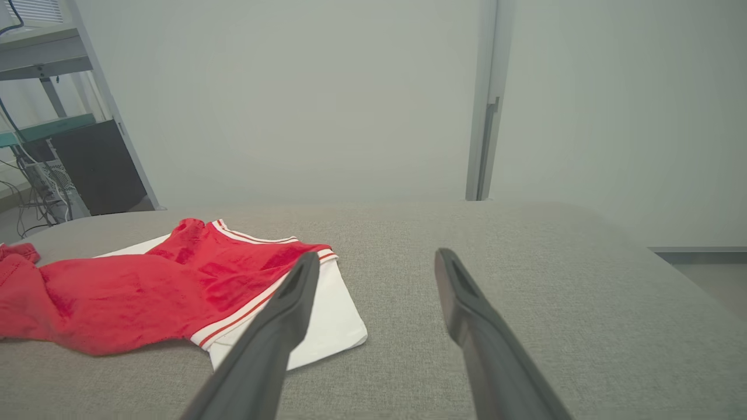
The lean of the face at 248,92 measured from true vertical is 0 degrees.
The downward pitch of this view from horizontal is 26 degrees.
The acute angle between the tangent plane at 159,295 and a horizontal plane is 18 degrees.
